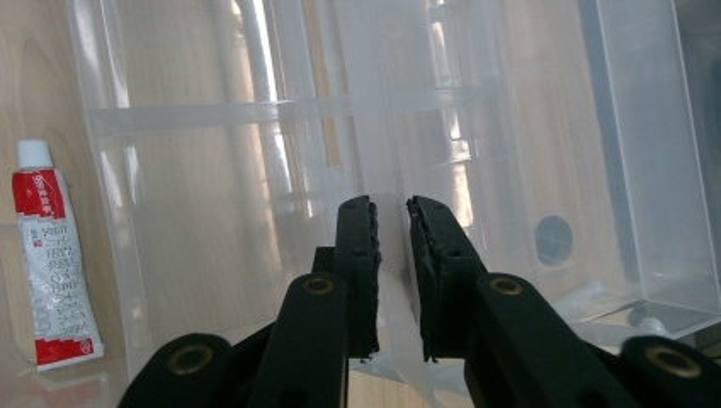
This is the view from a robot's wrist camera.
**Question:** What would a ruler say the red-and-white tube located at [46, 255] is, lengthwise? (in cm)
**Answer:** around 13.5 cm

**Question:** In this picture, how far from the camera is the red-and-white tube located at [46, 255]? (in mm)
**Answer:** Around 214 mm.

